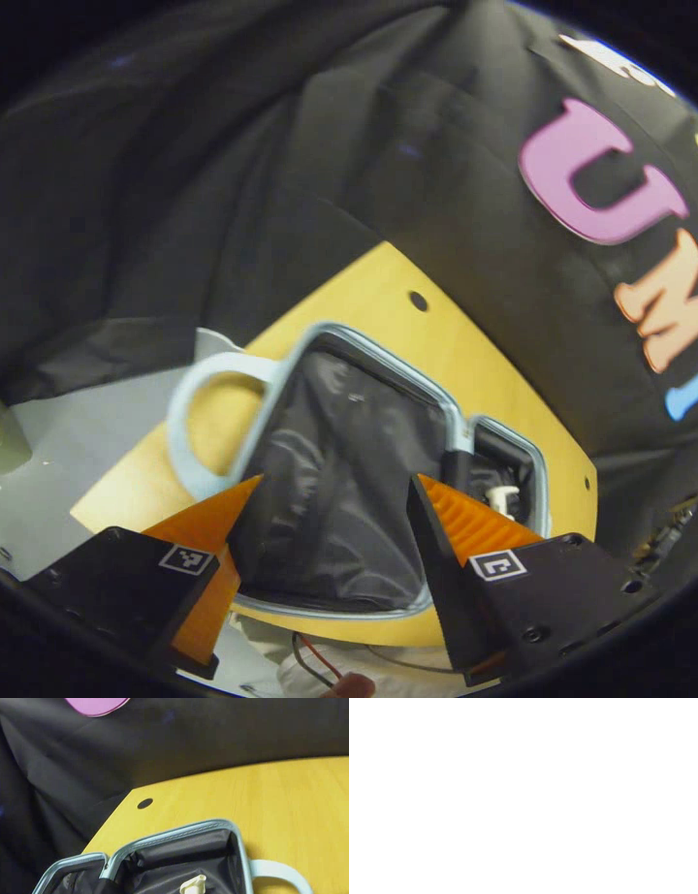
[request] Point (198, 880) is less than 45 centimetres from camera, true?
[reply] Yes.
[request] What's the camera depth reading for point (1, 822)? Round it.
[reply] Point (1, 822) sits 69 centimetres from the camera.
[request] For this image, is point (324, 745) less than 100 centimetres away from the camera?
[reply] Yes.
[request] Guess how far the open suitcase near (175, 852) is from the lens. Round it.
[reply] The distance between the lens and the open suitcase near (175, 852) is 35 centimetres.
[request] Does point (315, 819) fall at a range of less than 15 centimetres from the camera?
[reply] No.
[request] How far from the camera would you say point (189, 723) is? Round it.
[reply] Relative to the camera, point (189, 723) sits at a depth of 60 centimetres.
